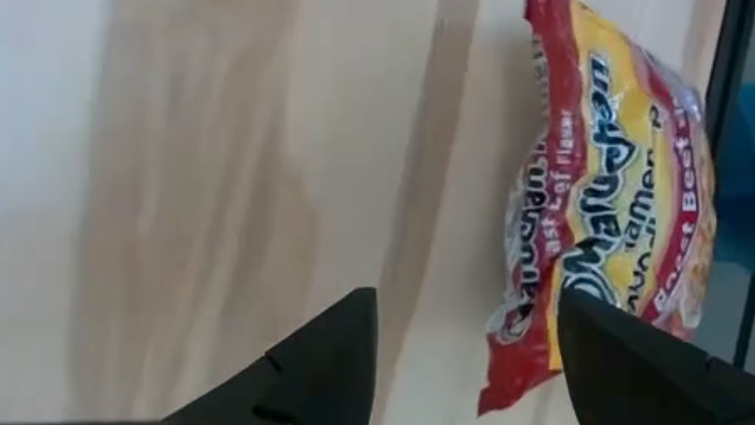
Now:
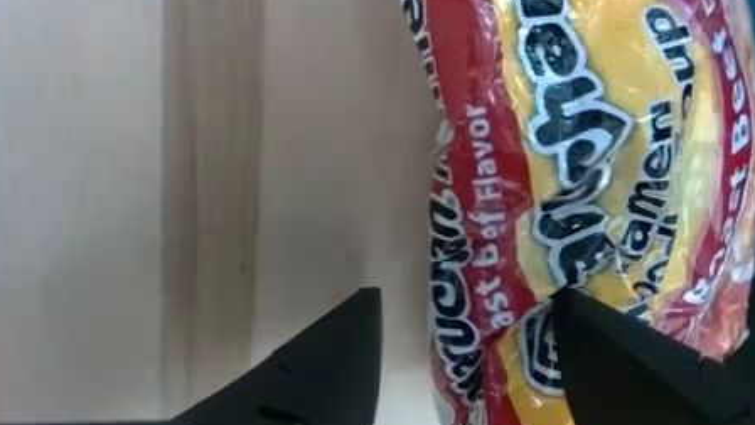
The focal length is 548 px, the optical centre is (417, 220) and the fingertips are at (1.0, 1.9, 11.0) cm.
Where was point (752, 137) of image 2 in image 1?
[698, 209]
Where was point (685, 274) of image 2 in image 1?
[655, 276]
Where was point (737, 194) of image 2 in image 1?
[685, 241]
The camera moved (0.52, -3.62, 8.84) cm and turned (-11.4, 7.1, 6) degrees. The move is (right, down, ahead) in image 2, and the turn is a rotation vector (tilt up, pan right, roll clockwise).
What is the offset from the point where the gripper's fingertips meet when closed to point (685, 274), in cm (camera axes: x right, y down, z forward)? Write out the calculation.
In image 1: (655, 276)
Lens distortion: small
With the camera's turn undone = (655, 276) rotated by (11.4, -7.1, -6) degrees = (577, 146)
Disparity in y = 146 - 274 = -128 px
Pixels from centre = 146 - 220 = -74 px
Depth = (focal length × move down - pixels from centre × move ahead) / disparity = (548 × (-3.62) - (-74) × 8.84) / (-128) = (-1983.76 - (-654.16)) / (-128) = -1329.6 / (-128) = 10.4 cm
Right of the camera = (x - centre x) × depth / focal length = (685 - 417) × 10.4 / 548 = 5.1 cm
Down from the camera = (y - centre y) × depth / focal length = (274 - 220) × 10.4 / 548 = 1.0 cm
Offset = (right, down, depth) - fingertips = (5.1, 1.0, 10.4) - (1.0, 1.9, 11.0) = (4.1, -0.9, -0.6) cm
Between the fingers? maybe
